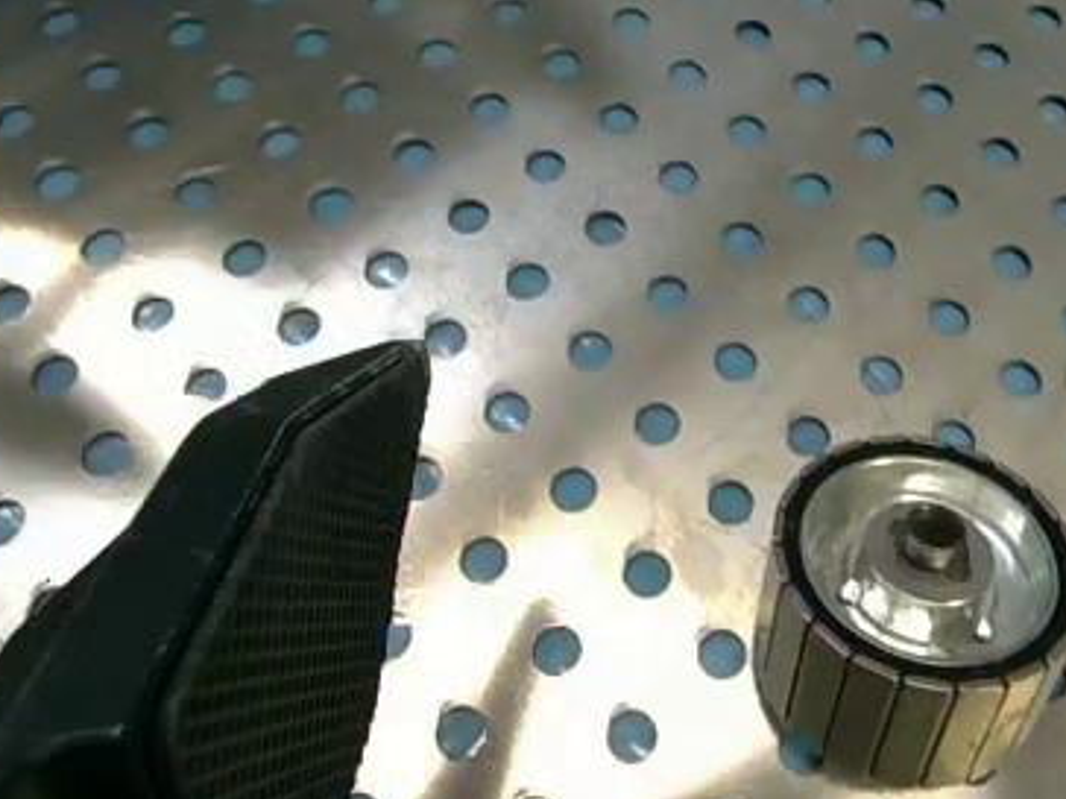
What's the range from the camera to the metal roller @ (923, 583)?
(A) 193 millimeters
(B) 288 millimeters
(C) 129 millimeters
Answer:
(C) 129 millimeters
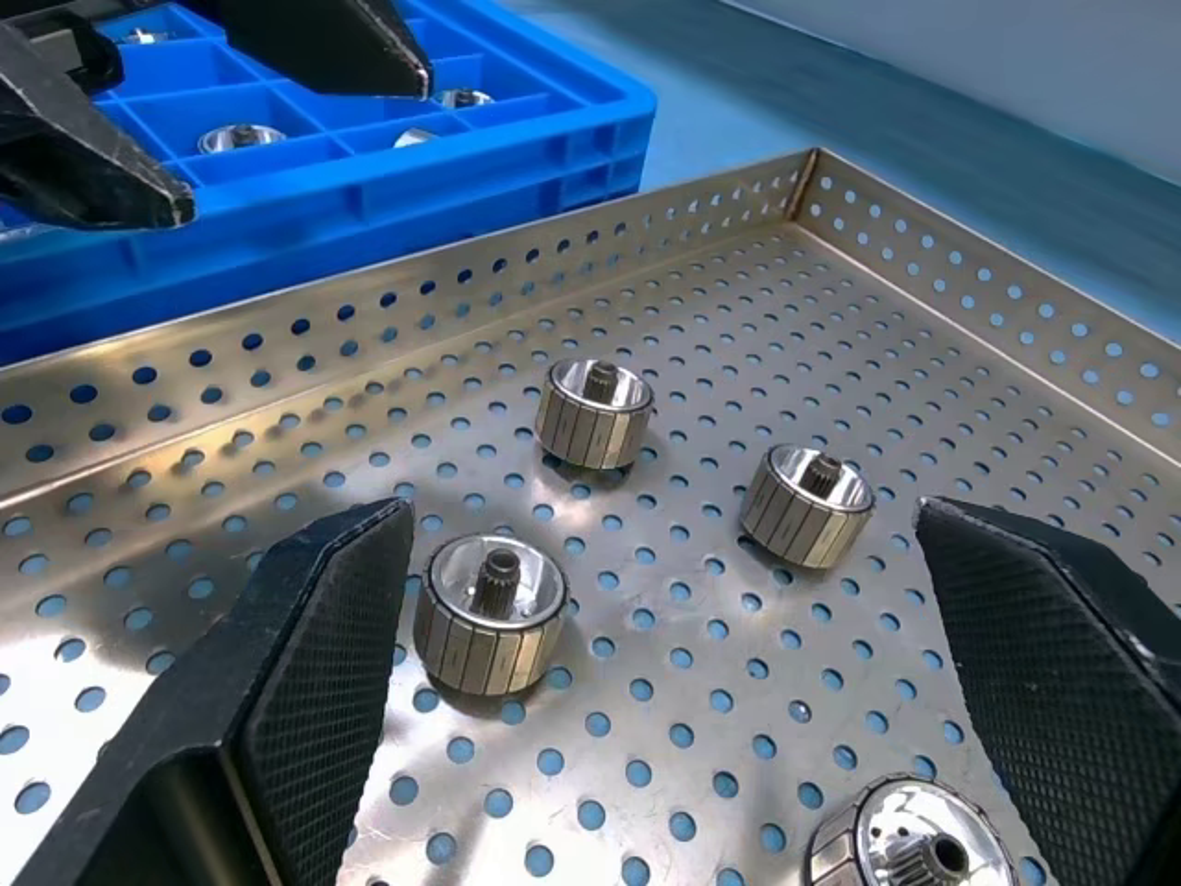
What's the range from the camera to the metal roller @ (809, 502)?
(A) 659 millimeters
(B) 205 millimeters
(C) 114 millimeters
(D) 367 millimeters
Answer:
(B) 205 millimeters
